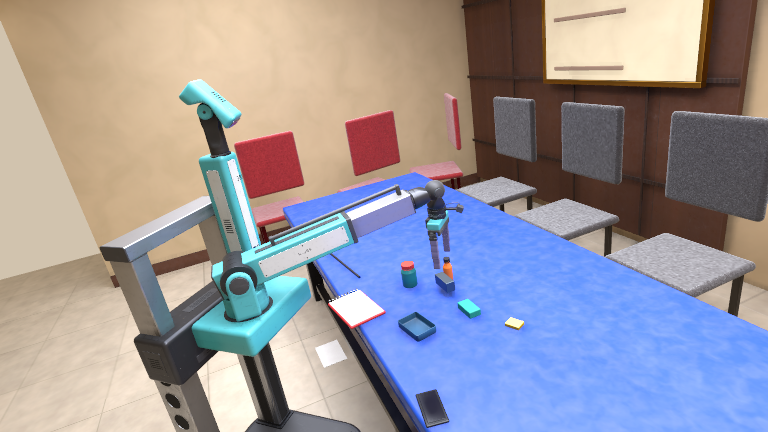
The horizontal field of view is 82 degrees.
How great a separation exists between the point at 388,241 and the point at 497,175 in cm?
281.3

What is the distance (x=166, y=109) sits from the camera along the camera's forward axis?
12.906ft

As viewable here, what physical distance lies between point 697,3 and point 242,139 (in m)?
3.596

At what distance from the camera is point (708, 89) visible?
8.582ft

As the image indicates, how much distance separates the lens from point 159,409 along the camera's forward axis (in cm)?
255.1

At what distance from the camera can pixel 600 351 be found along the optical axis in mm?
1406

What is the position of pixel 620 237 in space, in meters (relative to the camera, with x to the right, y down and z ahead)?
(1.908, 0.173, 3.586)

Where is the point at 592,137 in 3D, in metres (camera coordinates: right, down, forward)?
(1.315, -0.495, 2.803)

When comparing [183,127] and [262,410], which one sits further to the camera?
[183,127]

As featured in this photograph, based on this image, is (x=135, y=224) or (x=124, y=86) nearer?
(x=124, y=86)

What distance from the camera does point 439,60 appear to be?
4.773 m

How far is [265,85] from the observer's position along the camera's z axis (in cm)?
418.6

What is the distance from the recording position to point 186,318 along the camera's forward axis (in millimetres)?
1467

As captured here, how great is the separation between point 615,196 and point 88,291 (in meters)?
4.733

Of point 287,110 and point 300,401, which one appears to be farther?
point 287,110

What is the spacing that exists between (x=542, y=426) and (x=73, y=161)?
4.147 meters

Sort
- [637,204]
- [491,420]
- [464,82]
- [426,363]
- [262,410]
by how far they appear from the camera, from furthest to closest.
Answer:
[464,82] → [637,204] → [262,410] → [426,363] → [491,420]

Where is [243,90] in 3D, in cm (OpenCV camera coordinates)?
(-130.4, -116.5, 412.6)

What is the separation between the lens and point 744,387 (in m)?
1.198

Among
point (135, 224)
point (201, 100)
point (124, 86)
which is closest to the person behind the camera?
point (201, 100)

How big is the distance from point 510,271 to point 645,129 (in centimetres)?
185.2

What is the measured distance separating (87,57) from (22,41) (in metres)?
0.426

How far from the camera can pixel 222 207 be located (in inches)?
60.30
